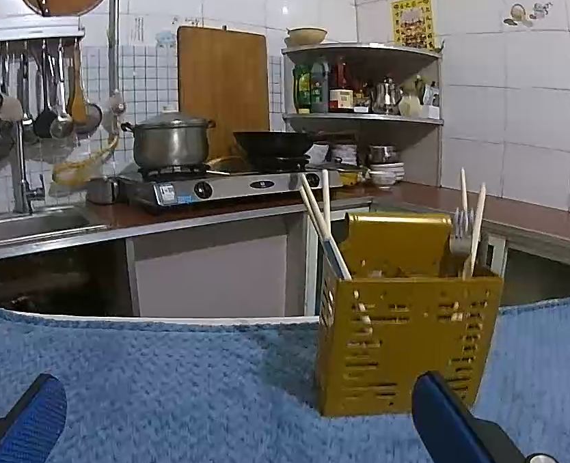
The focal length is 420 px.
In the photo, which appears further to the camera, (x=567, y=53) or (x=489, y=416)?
(x=567, y=53)

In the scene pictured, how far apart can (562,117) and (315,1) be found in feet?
4.332

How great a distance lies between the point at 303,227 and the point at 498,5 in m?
1.348

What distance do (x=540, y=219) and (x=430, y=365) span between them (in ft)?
3.845

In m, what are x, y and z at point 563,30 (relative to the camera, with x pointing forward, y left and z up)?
(1.301, -1.156, 0.828)

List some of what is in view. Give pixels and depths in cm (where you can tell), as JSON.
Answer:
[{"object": "fork", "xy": [463, 235], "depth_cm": 38.7}, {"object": "sink", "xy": [11, 231]}, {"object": "yellow perforated utensil holder", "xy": [408, 341], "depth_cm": 33.2}, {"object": "pot", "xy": [172, 143], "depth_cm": 124.3}, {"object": "blue towel", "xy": [182, 440], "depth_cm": 30.4}]

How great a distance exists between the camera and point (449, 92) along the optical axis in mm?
1815

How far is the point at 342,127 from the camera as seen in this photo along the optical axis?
2.101 metres

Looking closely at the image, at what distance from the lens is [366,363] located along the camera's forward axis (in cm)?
33.5

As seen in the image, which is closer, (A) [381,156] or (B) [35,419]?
(B) [35,419]

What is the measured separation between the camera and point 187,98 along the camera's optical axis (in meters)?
1.626

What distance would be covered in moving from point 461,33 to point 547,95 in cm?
50.4

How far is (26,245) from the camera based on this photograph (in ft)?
2.800

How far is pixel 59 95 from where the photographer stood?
126.1 cm

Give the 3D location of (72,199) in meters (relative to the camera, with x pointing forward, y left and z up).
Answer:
(1.412, 0.776, 0.127)

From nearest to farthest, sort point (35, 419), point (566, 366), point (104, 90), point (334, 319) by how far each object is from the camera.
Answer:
point (35, 419) < point (334, 319) < point (566, 366) < point (104, 90)

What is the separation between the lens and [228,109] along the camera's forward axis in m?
1.748

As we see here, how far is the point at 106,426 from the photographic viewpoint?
308 mm
